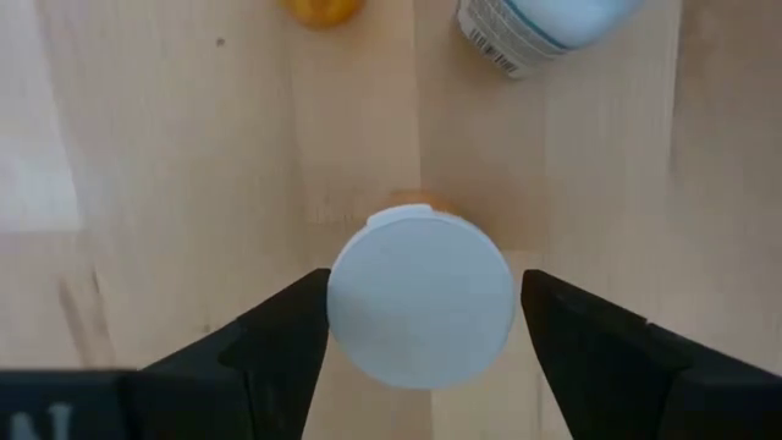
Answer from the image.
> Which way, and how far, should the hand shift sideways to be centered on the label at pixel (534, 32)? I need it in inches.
right 1.0 inches
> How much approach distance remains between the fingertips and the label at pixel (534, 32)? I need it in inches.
0.4 inches
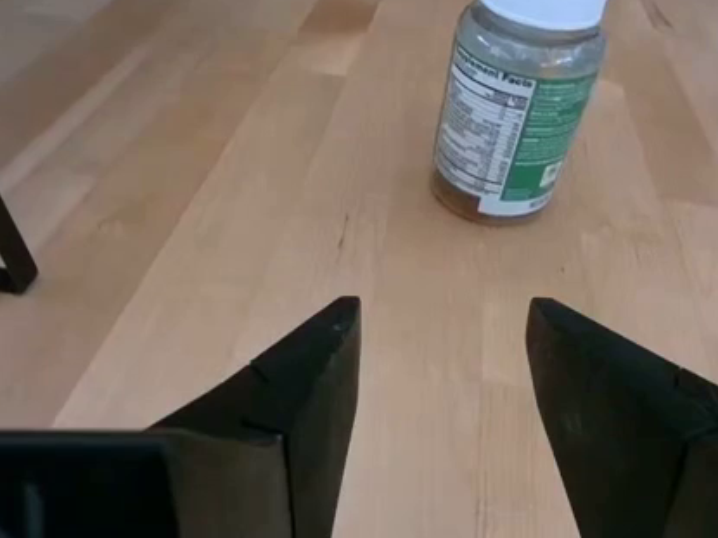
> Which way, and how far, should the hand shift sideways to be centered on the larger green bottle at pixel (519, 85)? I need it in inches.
right 1.6 inches
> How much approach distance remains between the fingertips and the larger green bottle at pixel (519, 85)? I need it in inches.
5.1 inches
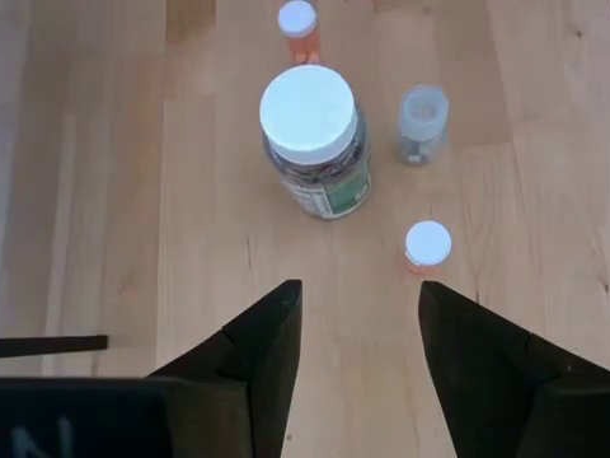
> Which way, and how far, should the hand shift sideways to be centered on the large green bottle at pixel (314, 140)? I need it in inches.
left 0.6 inches
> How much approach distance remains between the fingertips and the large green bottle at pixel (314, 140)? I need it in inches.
4.5 inches
